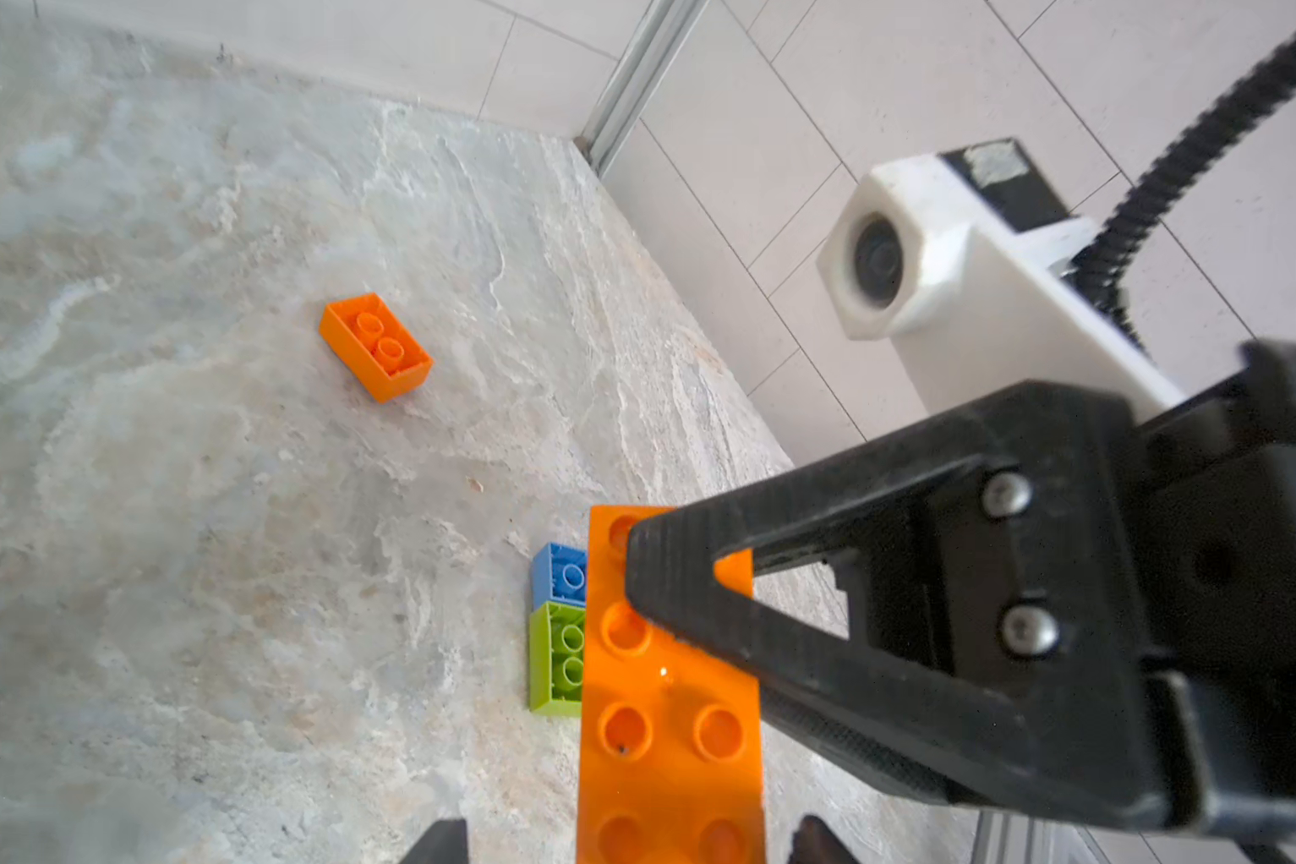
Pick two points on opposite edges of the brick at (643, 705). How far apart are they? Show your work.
Real span ≈ 3.1 cm
Edge pixels: (580, 709), (758, 699)
Apparent span = √((758 − 580)² + (709 − 699)²) = 178 px
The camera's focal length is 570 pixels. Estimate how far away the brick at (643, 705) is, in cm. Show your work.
Depth = focal length × real span / apparent span = 570 × 3.1 / 178 = 9.9 cm
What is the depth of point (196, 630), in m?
0.210
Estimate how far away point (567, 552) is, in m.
0.305
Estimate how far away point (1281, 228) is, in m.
0.390
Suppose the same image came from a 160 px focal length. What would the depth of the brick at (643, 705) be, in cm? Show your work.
Depth = focal length × real span / apparent span = 160 × 3.1 / 178 = 2.8 cm
